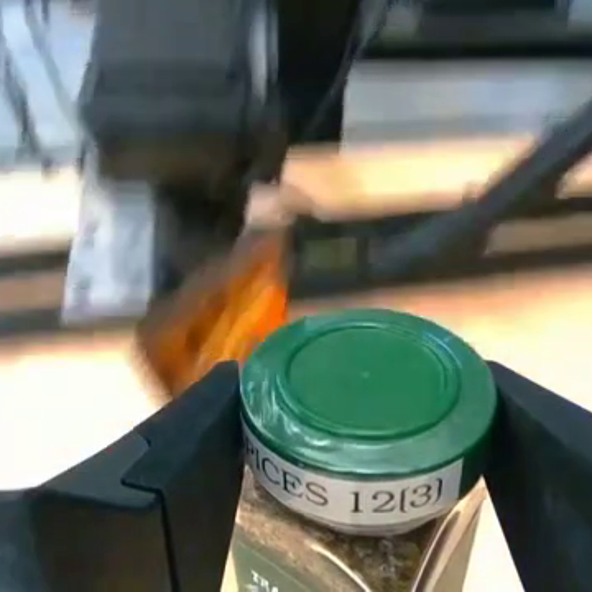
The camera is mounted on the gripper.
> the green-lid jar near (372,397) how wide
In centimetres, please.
3.8 cm
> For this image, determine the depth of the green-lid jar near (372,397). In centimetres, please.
8.4 cm
